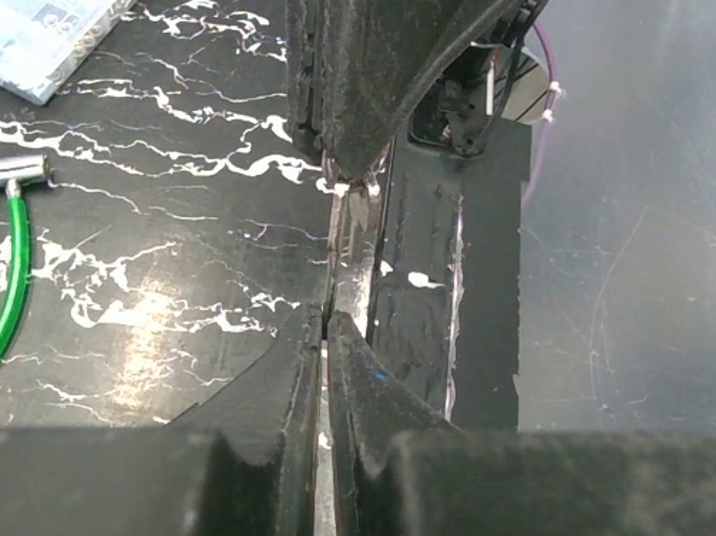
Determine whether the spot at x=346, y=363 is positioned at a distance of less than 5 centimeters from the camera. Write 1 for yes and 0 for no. 0
